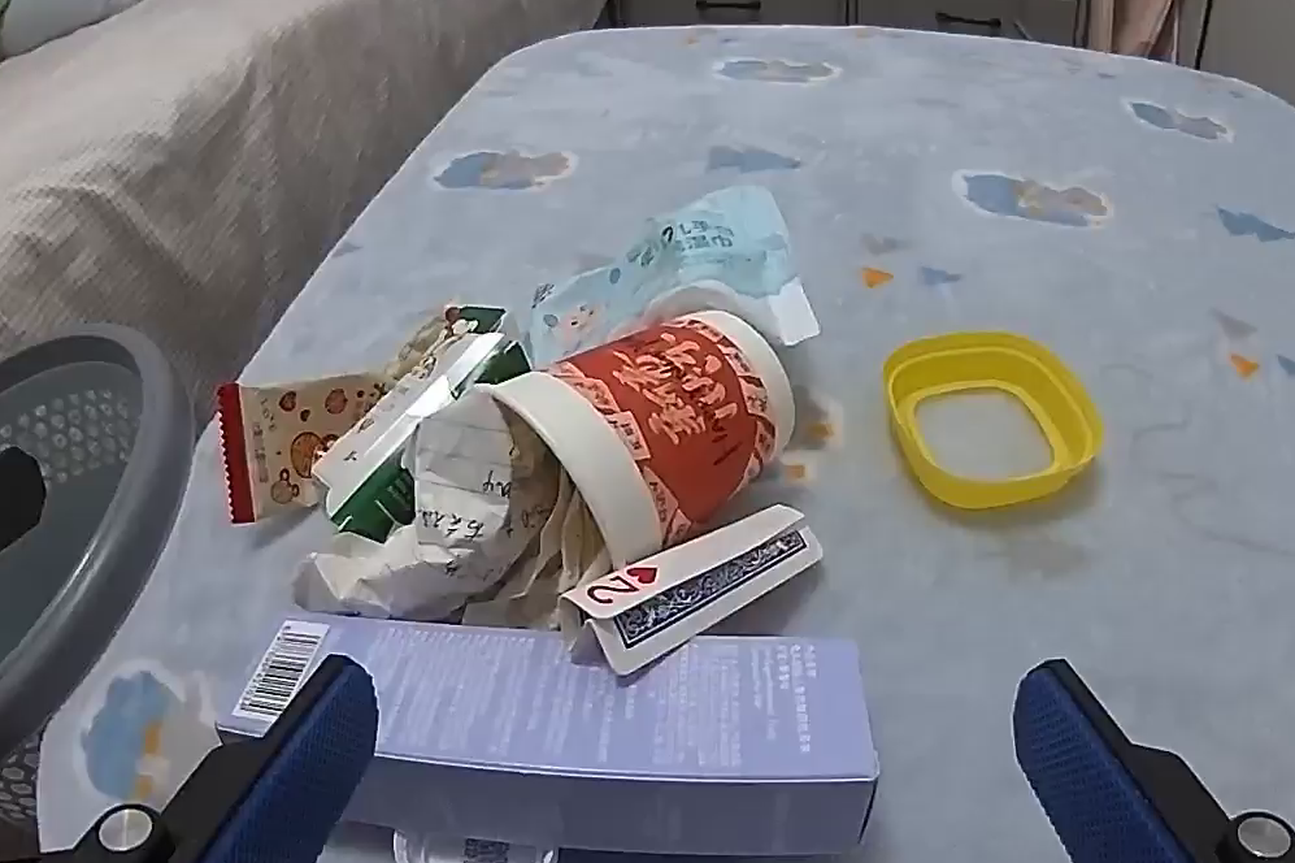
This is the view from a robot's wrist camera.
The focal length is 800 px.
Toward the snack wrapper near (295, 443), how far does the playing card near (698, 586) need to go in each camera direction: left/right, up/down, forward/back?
14.1 cm to the left, 3.4 cm up and 6.3 cm forward
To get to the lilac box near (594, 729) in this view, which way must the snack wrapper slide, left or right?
right
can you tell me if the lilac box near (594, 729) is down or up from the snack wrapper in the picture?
down
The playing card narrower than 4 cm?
yes
